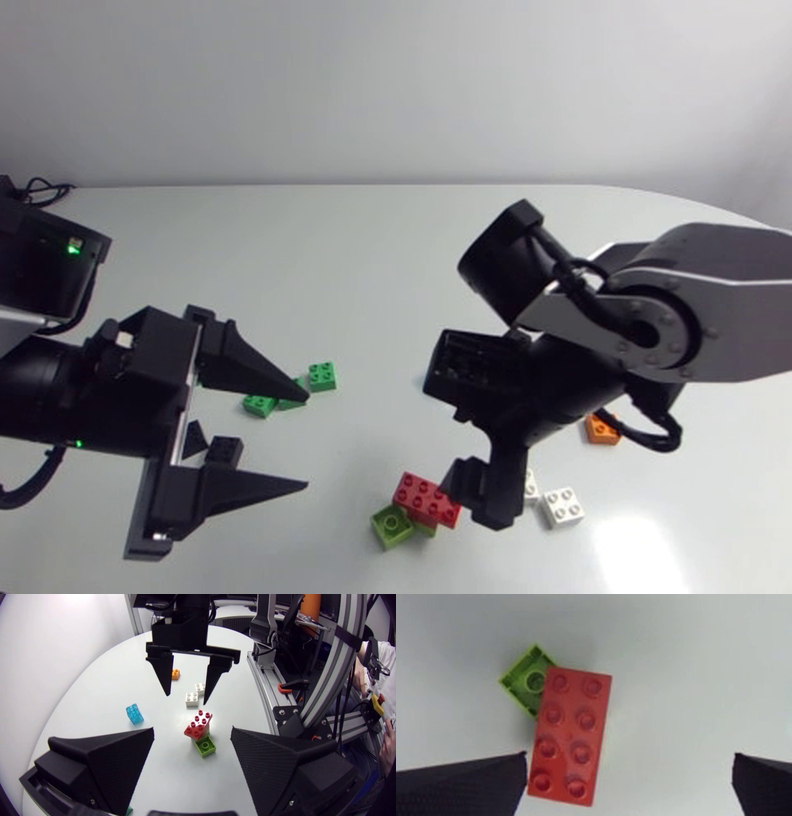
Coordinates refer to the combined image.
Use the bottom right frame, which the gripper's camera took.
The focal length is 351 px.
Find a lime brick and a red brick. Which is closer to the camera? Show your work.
Lime brick: pixel (528, 677), depth ≈ 19.0 cm
Red brick: pixel (566, 733), depth ≈ 15.6 cm
Compare the depths: 15.6 < 19.0
Closer to the camera: red brick
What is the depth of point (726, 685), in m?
0.216
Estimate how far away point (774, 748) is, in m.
0.210
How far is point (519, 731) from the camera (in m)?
0.203
